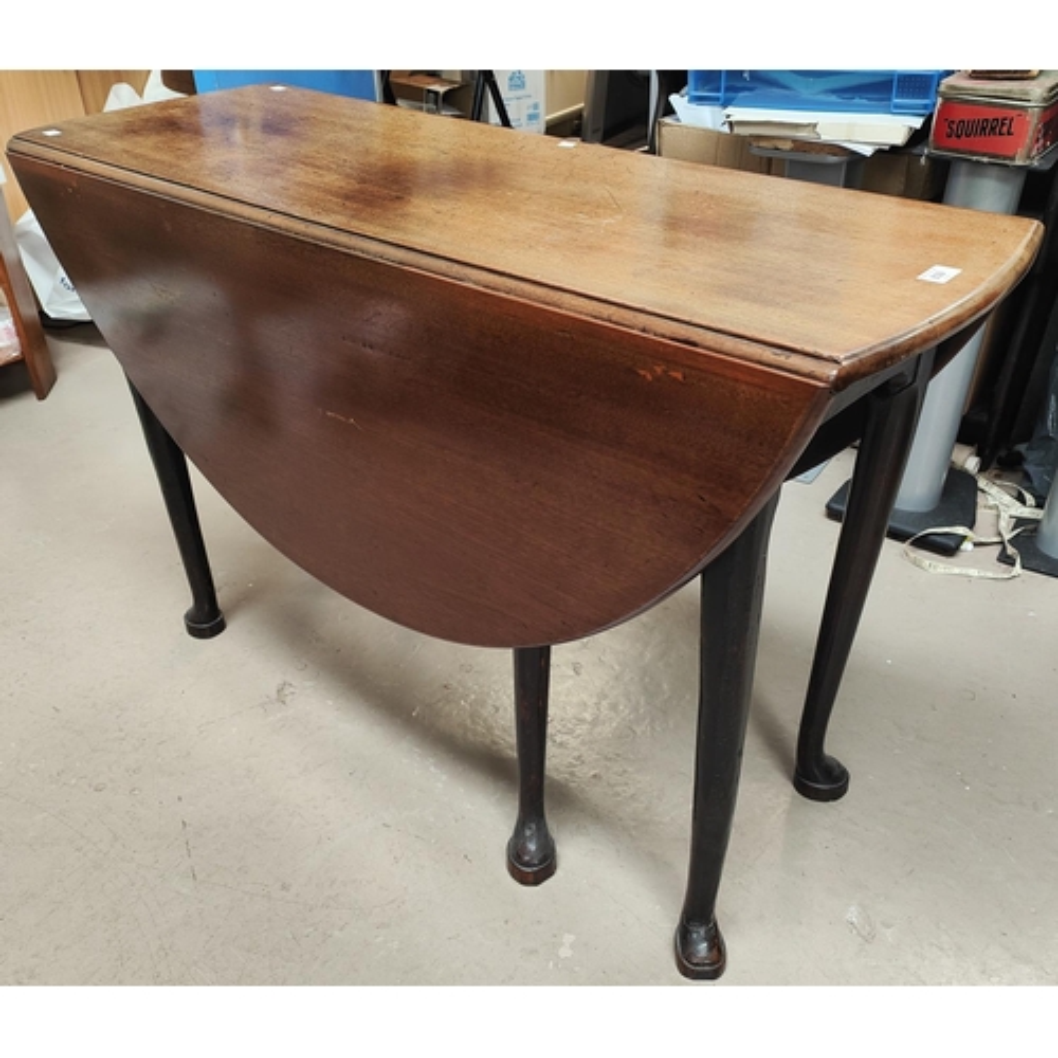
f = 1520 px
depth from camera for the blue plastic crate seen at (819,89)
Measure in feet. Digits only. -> 9
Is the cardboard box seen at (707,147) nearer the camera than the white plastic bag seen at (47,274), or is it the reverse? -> cardboard box
